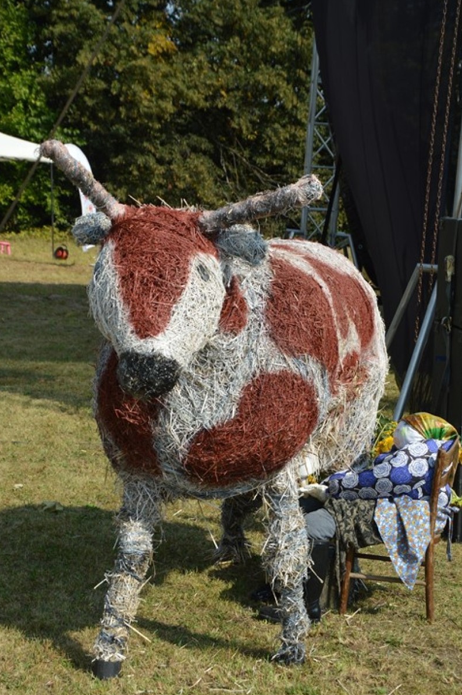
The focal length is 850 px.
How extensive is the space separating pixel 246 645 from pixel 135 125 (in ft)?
65.5

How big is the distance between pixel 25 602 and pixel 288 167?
2093cm

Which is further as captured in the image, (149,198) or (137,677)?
(149,198)

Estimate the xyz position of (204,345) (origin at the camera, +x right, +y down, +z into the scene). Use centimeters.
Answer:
(-10, -1, 311)

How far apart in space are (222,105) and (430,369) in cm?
1802

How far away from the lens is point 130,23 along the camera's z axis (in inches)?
876

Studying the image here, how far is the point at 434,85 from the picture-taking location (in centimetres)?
630

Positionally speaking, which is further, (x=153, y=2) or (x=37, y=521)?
(x=153, y=2)

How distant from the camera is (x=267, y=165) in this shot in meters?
24.0

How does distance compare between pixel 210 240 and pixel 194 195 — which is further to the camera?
pixel 194 195

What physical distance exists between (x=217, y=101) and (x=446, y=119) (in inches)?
697

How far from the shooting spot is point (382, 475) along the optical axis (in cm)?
394

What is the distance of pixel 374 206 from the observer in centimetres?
732

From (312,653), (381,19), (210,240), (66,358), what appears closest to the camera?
(210,240)

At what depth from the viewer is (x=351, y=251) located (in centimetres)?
1013

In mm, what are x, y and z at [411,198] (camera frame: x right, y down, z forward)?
(1395, -1152, 6592)

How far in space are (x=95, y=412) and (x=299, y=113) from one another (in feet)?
68.1

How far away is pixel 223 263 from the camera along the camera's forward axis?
3120 millimetres

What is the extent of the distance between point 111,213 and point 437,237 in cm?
349

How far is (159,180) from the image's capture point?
22.3 m

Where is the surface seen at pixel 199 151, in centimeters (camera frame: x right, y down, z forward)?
(-85, -535, 2320)

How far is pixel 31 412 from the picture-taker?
757 cm

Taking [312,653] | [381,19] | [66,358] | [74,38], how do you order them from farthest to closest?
[74,38] → [66,358] → [381,19] → [312,653]
